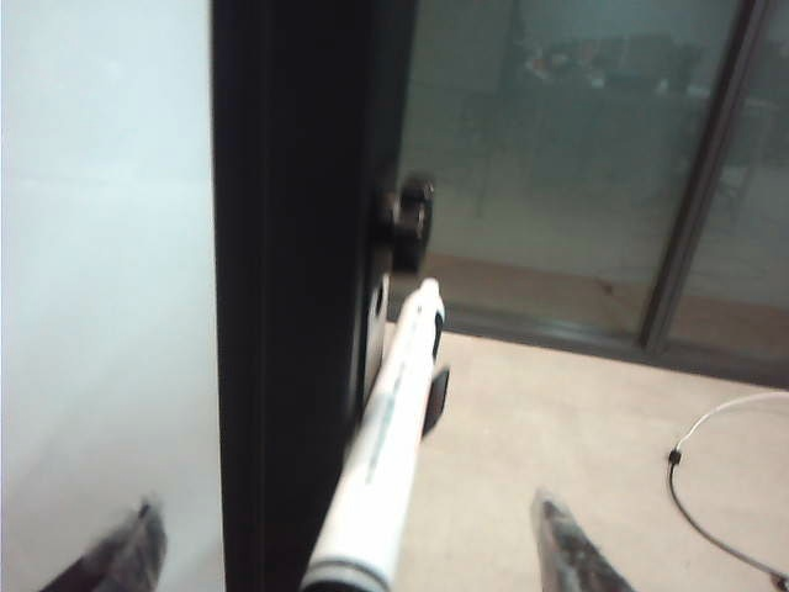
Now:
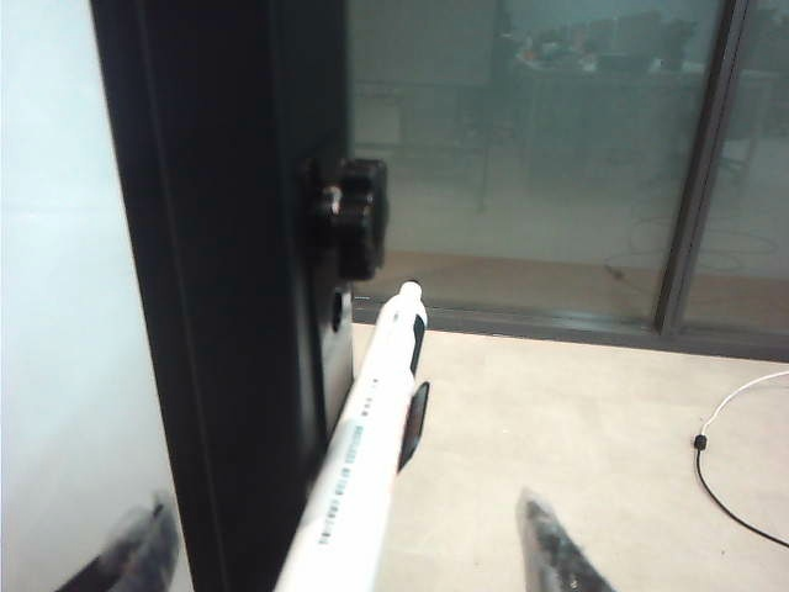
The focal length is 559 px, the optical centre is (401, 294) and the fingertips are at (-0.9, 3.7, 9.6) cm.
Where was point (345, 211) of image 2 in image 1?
[404, 221]
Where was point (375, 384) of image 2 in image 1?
[403, 366]
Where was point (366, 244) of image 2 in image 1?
[417, 247]
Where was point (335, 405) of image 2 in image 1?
[369, 381]
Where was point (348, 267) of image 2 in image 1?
[398, 263]
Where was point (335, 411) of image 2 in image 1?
[369, 386]
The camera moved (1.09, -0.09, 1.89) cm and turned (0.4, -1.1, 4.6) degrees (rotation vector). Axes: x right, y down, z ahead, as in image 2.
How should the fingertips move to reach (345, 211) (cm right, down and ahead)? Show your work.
Same point in image 1: (404, 221)
Lens distortion: small
With the camera's turn undone = (404, 221) rotated by (-0.4, 1.1, -4.6) degrees = (409, 225)
Disparity in x = 409 - 345 = 64 px
Pixels from centre = 409 - 401 = 8 px
Depth = (focal length · move right - pixels from centre · move ahead) / disparity = (559 · 1.09 - 8 · 1.89) / 64 = (609.31 - 15.12) / 64 = 594.19 / 64 = 9.3 cm
Right of the camera = (x - centre x) · depth / focal length = (345 - 401) · 9.3 / 559 = -0.9 cm
Down from the camera = (y - centre y) · depth / focal length = (211 - 294) · 9.3 / 559 = -1.4 cm
Offset = (right, down, depth) - fingertips = (-0.9, -1.4, 9.3) - (-0.9, 3.7, 9.6) = (0.0, -5.1, -0.3) cm
Is that point where the fingertips would close? no
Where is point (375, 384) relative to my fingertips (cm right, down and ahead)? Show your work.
Same point in image 1: (403, 366)
Lens distortion: small
With the camera's turn undone = (403, 366) rotated by (-0.4, 1.1, -4.6) degrees = (420, 369)
Disparity in x = 420 - 375 = 45 px
Pixels from centre = 420 - 401 = 19 px
Depth = (focal length · move right - pixels from centre · move ahead) / disparity = (559 · 1.09 - 19 · 1.89) / 45 = (609.31 - 35.91) / 45 = 573.4 / 45 = 12.7 cm
Right of the camera = (x - centre x) · depth / focal length = (375 - 401) · 12.7 / 559 = -0.6 cm
Down from the camera = (y - centre y) · depth / focal length = (384 - 294) · 12.7 / 559 = 2.0 cm
Offset = (right, down, depth) - fingertips = (-0.6, 2.0, 12.7) - (-0.9, 3.7, 9.6) = (0.3, -1.7, 3.1) cm
Is that point where the fingertips would close? no
